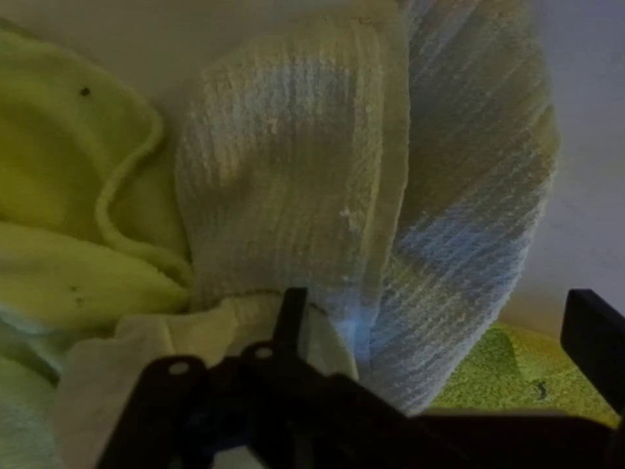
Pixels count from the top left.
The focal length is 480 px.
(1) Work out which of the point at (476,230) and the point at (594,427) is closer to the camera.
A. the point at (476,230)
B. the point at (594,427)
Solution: B
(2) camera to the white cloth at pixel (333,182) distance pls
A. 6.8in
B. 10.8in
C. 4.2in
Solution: A
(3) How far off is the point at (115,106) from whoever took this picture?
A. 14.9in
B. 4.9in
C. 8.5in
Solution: C
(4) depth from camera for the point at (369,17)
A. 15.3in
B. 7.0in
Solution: B
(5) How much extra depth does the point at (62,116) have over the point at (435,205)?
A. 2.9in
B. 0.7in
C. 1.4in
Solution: C
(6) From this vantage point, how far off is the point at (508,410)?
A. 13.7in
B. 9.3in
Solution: B
